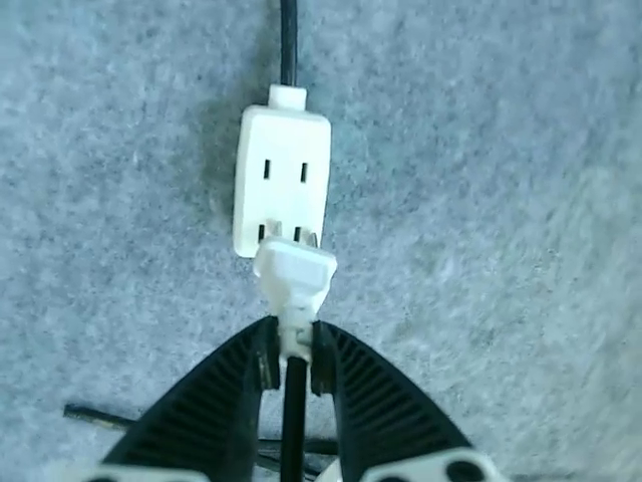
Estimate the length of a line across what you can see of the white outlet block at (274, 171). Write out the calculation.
Physical size: about 3.5 cm
Edges: (236, 169), (328, 176)
Size in pixels = sqrt((328 - 236)^2 + (176 - 169)^2) = 92 px
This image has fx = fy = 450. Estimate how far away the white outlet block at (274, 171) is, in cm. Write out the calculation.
Depth = focal length * physical size / size in pixels = 450 * 3.5 / 92 = 17.1 cm
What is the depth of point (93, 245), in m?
0.176
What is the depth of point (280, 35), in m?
0.167
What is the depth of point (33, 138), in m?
0.163
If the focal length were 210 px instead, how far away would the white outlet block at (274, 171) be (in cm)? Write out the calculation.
Depth = focal length * physical size / size in pixels = 210 * 3.5 / 92 = 8.0 cm
